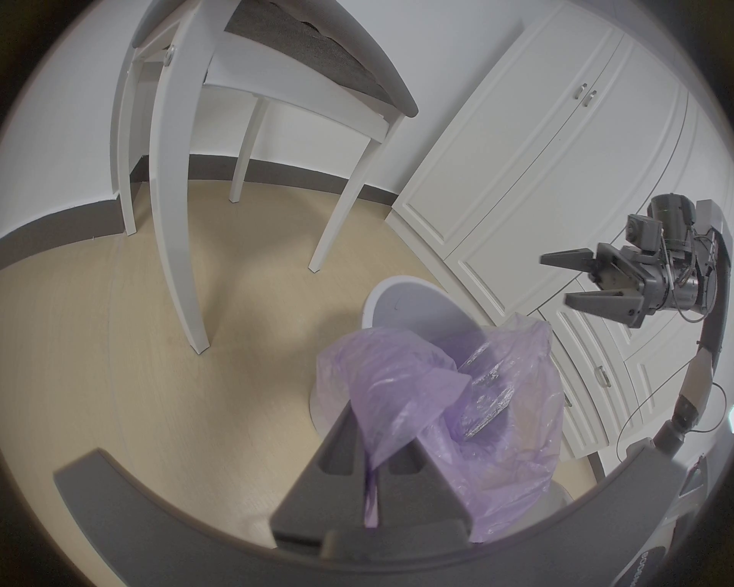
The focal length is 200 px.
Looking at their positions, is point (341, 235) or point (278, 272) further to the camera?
point (341, 235)

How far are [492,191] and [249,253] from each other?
33.49 inches

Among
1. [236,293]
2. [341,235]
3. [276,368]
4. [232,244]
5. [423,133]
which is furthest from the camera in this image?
[423,133]

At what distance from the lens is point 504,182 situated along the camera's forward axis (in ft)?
1.952

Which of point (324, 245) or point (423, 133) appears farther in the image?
point (423, 133)

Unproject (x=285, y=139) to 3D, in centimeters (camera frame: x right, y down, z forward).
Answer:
(-30.8, -57.8, 59.2)

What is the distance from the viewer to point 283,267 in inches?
18.81

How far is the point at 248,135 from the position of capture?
0.392 metres

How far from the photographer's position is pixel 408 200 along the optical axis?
0.896 m

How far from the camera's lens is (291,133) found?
1.916 ft

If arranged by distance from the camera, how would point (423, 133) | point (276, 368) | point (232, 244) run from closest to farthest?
point (276, 368), point (232, 244), point (423, 133)

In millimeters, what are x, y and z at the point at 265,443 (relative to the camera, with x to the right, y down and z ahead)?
(-156, 227, 235)

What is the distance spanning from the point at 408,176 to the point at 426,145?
22.6 cm

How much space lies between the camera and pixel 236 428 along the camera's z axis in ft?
0.743

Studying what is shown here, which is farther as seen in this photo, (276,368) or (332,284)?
(332,284)

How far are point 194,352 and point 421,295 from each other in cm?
37.9

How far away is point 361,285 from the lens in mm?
590

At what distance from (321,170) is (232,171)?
39.1 centimetres

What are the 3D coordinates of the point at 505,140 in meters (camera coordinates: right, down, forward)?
(0.527, -0.590, 0.542)

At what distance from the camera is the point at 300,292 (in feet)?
1.500

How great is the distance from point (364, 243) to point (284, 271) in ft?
1.234

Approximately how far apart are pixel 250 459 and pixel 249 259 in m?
0.412

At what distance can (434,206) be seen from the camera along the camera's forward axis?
2.675ft
